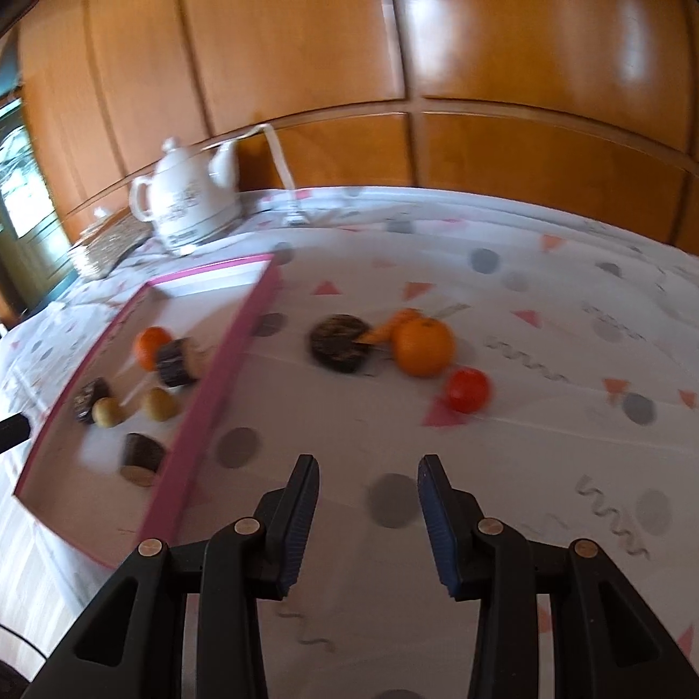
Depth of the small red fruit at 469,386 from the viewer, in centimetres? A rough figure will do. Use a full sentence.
The small red fruit at 469,386 appears at a camera distance of 19 cm.
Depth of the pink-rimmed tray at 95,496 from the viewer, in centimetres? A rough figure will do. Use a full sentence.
The pink-rimmed tray at 95,496 appears at a camera distance of 17 cm.
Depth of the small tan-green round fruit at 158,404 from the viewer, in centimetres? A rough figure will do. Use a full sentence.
The small tan-green round fruit at 158,404 appears at a camera distance of 20 cm.
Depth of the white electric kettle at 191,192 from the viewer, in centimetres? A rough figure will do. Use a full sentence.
The white electric kettle at 191,192 appears at a camera distance of 39 cm.
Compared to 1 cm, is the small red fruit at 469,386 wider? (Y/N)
Y.
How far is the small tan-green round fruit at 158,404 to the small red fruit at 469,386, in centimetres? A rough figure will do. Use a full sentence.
The distance separating the small tan-green round fruit at 158,404 and the small red fruit at 469,386 is roughly 21 cm.
